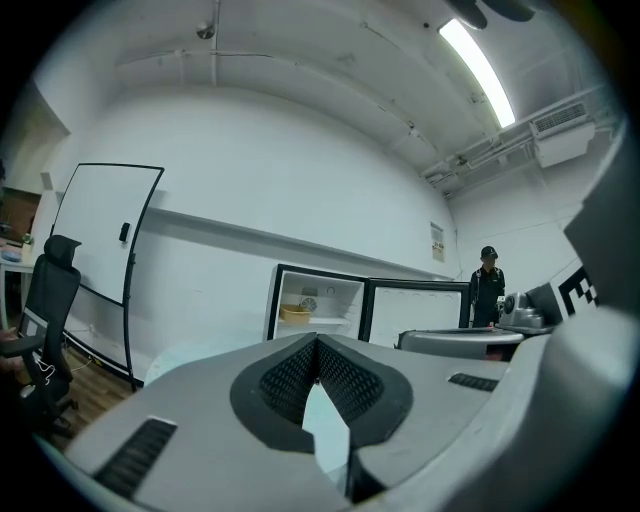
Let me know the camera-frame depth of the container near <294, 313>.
21.7 in.
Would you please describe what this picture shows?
A wide-angle view past a grey gripper with black textured fingers shows a white-walled room with a small open fridge, a whiteboard, a black office chair on the left, and someone in dark clothes and a cap standing on the right.
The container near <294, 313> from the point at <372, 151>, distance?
75.5 in.
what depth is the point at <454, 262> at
79.0 in.
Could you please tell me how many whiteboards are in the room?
There is one whiteboard.
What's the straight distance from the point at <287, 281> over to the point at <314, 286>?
5.8 in.
